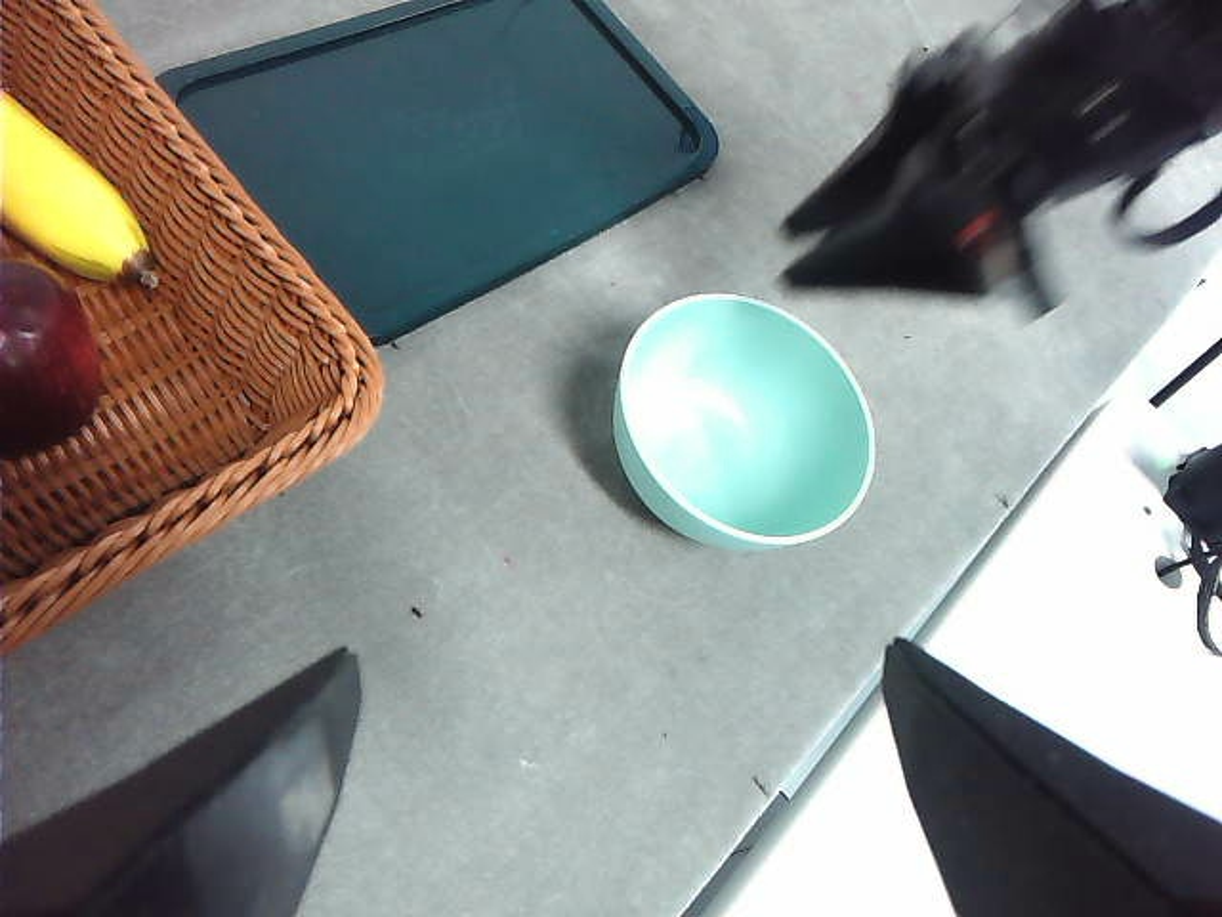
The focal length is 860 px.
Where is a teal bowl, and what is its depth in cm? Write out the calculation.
Pixel: (743, 423)
Endpoints: (611, 421), (871, 421)
Size in pixels = 871 - 611 = 260 px
True size ≈ 12.3 cm
Distance from the camera = focal length · true size / size in pixels = 860 · 12.3 / 260 = 40.7 cm
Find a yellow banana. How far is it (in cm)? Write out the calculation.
Pixel: (69, 203)
Endpoints: (19, 237), (85, 160)
Size in pixels = √((85 - 19)² + (237 - 160)²) = 101 px
True size ≈ 3.7 cm
Distance from the camera = focal length · true size / size in pixels = 860 · 3.7 / 101 = 31.5 cm
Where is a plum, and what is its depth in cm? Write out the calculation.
Pixel: (37, 356)
Endpoints: (51, 277), (51, 446)
Size in pixels = 446 - 277 = 169 px
True size ≈ 5.7 cm
Distance from the camera = focal length · true size / size in pixels = 860 · 5.7 / 169 = 29.0 cm
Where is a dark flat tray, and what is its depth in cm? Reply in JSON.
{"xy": [442, 144], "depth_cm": 44.1}
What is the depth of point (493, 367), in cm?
40.2
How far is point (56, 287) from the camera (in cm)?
28.5
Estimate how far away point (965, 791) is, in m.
0.097
